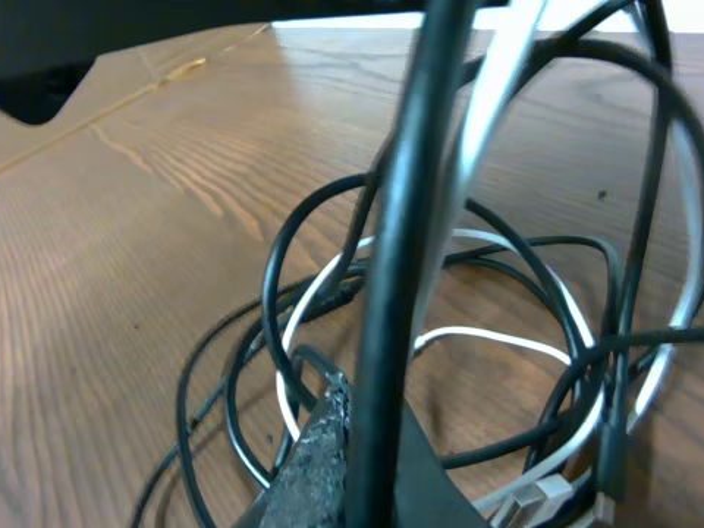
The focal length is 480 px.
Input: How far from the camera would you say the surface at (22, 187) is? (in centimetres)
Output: Looks like 57.5 centimetres.
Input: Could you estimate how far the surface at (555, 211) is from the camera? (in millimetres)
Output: Estimated at 258 millimetres.
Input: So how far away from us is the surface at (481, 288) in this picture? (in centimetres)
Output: Looks like 23.4 centimetres.
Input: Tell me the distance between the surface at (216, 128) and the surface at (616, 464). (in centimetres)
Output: 47.9 centimetres or so.
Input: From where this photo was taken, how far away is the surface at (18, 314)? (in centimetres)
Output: The camera is 35.2 centimetres from the surface at (18, 314).
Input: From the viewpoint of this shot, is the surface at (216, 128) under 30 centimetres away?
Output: No
